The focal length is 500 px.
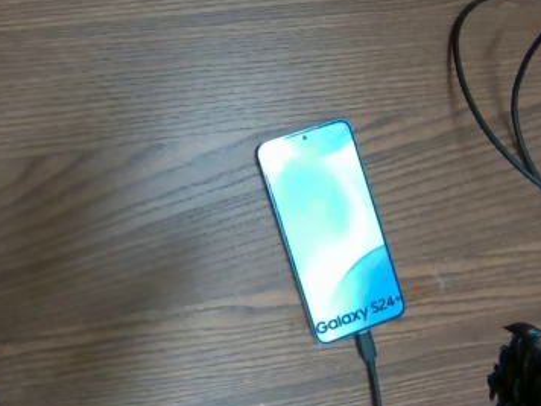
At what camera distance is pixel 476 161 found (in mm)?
417

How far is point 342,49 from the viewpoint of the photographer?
0.387 meters

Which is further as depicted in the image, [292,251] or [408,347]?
[408,347]

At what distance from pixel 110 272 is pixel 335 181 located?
0.583ft

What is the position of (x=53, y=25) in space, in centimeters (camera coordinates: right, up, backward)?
(-15.3, 12.5, -33.3)

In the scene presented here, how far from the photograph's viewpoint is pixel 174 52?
354 millimetres

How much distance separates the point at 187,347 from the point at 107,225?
10.6cm

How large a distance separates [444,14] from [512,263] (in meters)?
0.212

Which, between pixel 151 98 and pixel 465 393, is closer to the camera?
pixel 151 98

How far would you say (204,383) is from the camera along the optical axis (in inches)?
14.29

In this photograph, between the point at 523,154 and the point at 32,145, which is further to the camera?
the point at 523,154

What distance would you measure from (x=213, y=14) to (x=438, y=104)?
192 mm

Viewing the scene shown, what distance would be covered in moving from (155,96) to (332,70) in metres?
0.137

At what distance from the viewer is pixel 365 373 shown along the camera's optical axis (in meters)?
0.395

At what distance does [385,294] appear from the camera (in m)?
0.388

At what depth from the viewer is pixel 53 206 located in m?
0.334

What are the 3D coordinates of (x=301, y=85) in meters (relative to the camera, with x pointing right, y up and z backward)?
(0.023, 0.089, -0.379)

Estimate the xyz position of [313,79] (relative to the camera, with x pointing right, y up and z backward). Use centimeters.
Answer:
(3.2, 9.5, -38.1)

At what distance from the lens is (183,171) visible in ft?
1.170

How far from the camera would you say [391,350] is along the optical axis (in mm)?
400

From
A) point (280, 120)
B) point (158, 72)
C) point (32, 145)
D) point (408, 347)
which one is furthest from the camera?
point (408, 347)

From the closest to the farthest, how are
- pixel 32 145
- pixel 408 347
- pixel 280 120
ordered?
1. pixel 32 145
2. pixel 280 120
3. pixel 408 347

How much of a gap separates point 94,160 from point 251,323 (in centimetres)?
16.5
